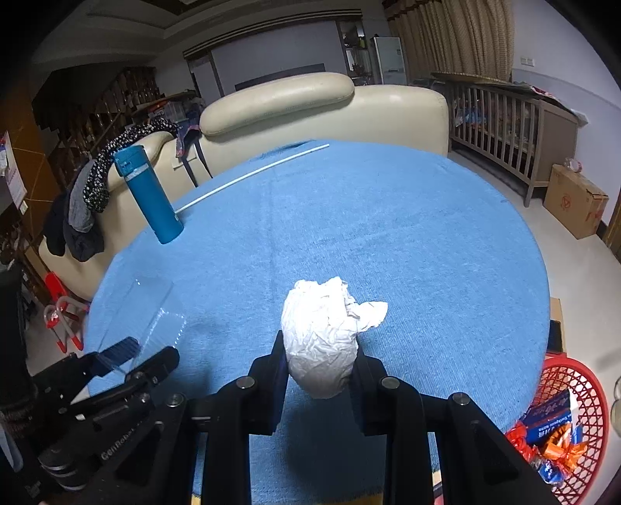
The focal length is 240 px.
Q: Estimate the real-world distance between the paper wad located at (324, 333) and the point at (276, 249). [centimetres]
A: As the crow flies, the paper wad located at (324, 333) to the point at (276, 249) is 25.3 centimetres.
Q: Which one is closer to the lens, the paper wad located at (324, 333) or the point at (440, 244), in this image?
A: Between the point at (440, 244) and the paper wad located at (324, 333), the nearer to the camera turns out to be the paper wad located at (324, 333).
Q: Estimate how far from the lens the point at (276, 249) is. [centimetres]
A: The z-distance from the camera to the point at (276, 249) is 33.5 centimetres.
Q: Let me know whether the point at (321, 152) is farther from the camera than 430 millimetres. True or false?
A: true
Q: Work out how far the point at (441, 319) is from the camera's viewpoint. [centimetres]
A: The point at (441, 319) appears at a camera distance of 20.7 centimetres.
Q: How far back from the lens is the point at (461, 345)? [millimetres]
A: The point at (461, 345) sits 182 millimetres from the camera.
